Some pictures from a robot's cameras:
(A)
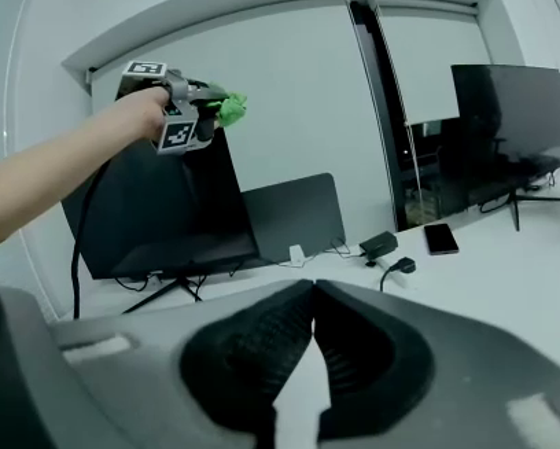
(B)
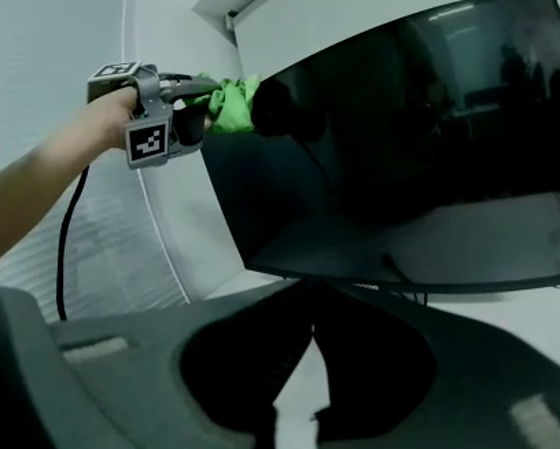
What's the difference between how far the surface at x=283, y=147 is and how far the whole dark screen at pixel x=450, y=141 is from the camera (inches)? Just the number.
5.3
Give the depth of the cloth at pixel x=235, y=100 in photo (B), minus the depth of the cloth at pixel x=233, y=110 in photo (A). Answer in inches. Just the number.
-2.8
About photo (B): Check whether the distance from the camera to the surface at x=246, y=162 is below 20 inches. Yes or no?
yes
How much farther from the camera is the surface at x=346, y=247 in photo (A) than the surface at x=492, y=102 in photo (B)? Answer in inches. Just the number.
20.5
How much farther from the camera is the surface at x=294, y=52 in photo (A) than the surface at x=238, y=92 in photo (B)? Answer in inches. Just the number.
13.2
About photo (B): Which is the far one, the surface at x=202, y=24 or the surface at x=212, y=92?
surface at x=202, y=24
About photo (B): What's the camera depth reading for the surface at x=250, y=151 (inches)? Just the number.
13.3
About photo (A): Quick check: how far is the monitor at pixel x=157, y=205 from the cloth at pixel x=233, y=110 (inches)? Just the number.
12.2
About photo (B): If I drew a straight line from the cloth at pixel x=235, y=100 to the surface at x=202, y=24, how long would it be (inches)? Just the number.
27.6
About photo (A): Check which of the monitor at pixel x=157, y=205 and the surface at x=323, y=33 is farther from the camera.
surface at x=323, y=33
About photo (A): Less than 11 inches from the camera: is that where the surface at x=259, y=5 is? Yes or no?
no
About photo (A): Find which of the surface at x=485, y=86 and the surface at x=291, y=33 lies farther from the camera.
surface at x=291, y=33
